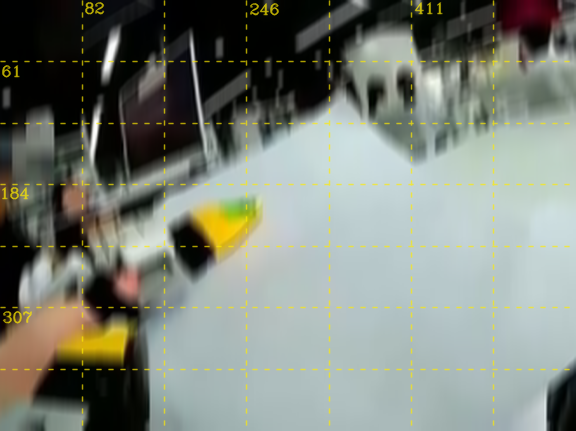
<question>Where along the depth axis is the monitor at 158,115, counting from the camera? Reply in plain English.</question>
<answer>It's roughly 732 mm from the lens.</answer>
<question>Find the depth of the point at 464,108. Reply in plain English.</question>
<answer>I'd say 3320 mm.</answer>
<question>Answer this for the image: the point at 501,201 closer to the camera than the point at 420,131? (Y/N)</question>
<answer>Y</answer>
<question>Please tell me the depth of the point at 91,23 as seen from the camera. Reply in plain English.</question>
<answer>Roughly 684 mm.</answer>
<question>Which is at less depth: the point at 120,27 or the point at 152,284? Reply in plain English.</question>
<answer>The point at 152,284 is the nearer one.</answer>
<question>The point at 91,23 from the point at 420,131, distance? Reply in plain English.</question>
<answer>2711 mm</answer>
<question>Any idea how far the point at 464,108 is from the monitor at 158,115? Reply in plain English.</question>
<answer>Estimated: 3427 mm.</answer>
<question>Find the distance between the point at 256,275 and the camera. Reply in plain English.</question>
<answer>202 mm.</answer>
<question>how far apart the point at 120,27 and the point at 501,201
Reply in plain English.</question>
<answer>Somewhere around 824 mm.</answer>
